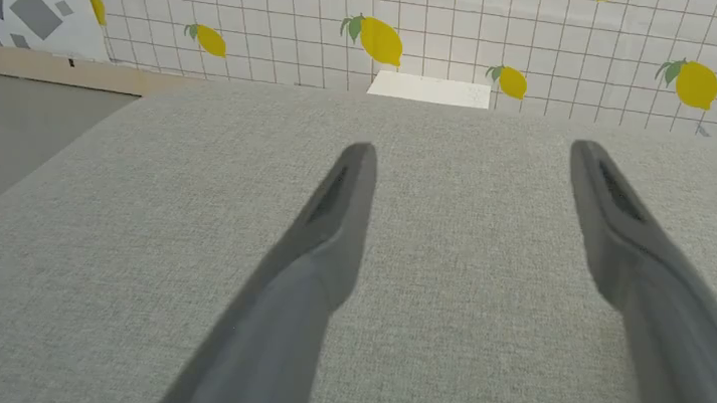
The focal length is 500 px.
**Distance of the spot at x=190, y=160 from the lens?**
36.0 cm

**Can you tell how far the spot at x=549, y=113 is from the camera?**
87.0 cm

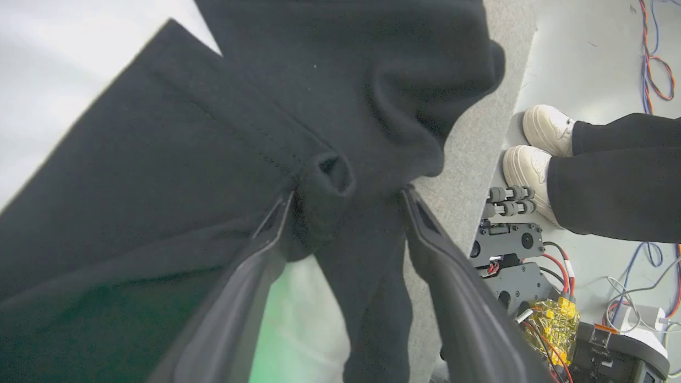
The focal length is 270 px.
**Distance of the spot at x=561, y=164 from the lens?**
66.2 cm

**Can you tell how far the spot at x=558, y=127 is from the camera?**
70.0 cm

